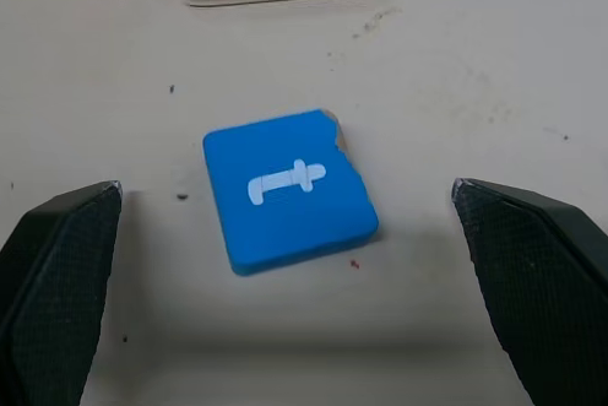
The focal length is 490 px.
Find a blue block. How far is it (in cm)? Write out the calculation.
Location: (293, 204)
Edges: (273, 119), (308, 258)
Apparent size = √((308 − 273)² + (258 − 119)²) = 143 px
Actual size ≈ 3.1 cm
Depth = focal length × actual size / apparent size = 490 × 3.1 / 143 = 10.6 cm
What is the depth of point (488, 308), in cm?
8.9
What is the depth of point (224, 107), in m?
0.117
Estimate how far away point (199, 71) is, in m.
0.122
